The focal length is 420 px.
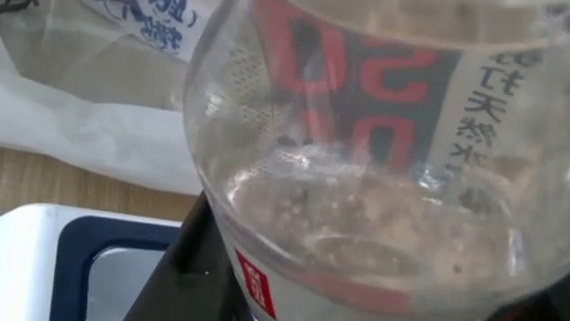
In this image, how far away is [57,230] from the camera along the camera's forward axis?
14.9 centimetres

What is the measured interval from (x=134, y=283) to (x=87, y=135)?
7.3cm

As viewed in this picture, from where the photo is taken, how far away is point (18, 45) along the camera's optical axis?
0.233 meters

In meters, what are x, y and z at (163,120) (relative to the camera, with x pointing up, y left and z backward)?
(0.023, 0.069, -0.246)

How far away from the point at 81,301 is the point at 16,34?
165 millimetres

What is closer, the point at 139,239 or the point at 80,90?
the point at 139,239

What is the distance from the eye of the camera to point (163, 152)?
0.767 feet

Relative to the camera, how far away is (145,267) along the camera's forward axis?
0.542 feet

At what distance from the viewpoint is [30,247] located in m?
0.143

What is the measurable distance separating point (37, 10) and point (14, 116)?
0.357 feet

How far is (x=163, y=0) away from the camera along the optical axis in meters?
0.326

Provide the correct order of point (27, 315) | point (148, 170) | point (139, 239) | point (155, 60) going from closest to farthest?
point (27, 315), point (139, 239), point (148, 170), point (155, 60)

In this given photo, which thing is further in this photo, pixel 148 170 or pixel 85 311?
pixel 148 170

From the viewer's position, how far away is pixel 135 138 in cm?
22.5

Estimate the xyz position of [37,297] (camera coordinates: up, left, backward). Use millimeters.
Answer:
(-43, 77, -135)

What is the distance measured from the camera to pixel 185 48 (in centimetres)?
33.8

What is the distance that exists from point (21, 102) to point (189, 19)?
20.0 cm
